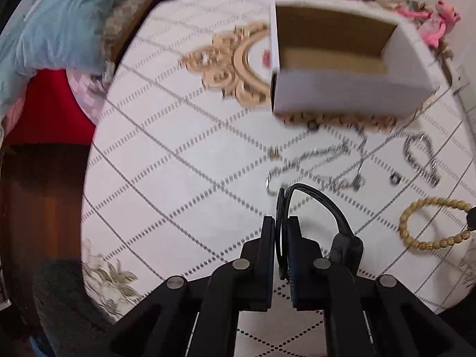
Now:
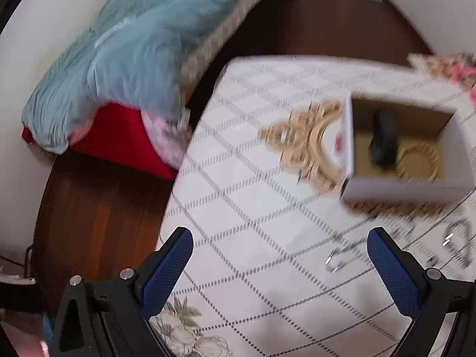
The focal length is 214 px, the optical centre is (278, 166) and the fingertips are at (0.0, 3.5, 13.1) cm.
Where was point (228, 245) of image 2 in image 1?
[150, 184]
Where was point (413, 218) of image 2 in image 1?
[362, 129]
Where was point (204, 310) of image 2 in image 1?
[138, 272]
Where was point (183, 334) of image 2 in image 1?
[126, 307]
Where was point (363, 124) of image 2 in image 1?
[296, 41]
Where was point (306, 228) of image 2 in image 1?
[236, 147]
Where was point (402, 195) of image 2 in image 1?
[346, 102]
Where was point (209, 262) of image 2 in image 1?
[134, 210]
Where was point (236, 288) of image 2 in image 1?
[166, 235]
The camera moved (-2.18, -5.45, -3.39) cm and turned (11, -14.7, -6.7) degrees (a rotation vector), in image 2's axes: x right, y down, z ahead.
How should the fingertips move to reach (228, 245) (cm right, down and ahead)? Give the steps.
Same point in image 1: (150, 184)
Lens distortion: too large to triangulate
Depth ~ 25.4 cm
Right of the camera ~ -6.4 cm
Down from the camera ~ 10.1 cm
Offset = (right, down, depth) - fingertips = (-6.4, 10.1, 25.4) - (0.0, 3.5, 13.1) = (-6.4, 6.6, 12.3) cm
Between the fingers? no
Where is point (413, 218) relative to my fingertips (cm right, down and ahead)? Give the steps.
Same point in image 1: (362, 129)
Lens distortion: too large to triangulate
Depth ~ 23.8 cm
Right of the camera ~ 18.0 cm
Down from the camera ~ 6.9 cm
Offset = (right, down, depth) - fingertips = (18.0, 6.9, 23.8) - (0.0, 3.5, 13.1) = (18.0, 3.4, 10.7) cm
Between the fingers? no
